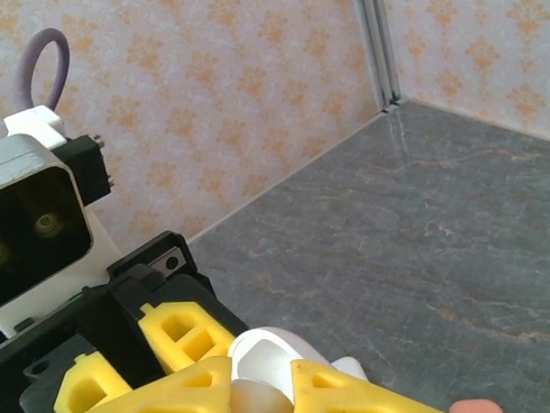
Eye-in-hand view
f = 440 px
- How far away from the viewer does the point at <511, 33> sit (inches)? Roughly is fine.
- 24in
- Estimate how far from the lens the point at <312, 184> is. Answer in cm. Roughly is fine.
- 74cm
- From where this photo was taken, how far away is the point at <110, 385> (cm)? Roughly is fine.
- 13cm
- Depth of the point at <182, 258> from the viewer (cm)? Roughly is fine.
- 19cm
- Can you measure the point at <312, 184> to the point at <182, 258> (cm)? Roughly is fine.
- 56cm
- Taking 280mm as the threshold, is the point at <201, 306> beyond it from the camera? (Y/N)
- N
